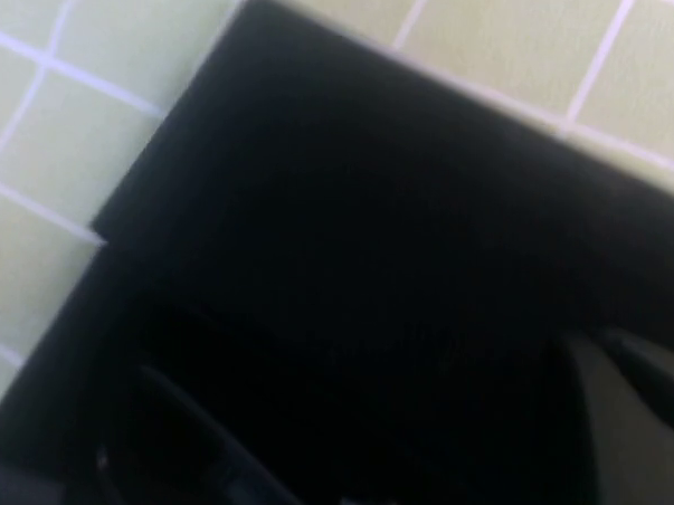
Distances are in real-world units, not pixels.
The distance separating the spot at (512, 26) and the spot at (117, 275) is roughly 124 millimetres.
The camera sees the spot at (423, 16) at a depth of 186 millimetres.
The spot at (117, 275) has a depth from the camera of 184 millimetres.
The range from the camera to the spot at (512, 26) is 180 millimetres.
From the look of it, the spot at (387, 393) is 161 millimetres from the camera.
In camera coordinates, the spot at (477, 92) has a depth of 178 millimetres.
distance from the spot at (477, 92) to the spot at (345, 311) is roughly 67 millimetres
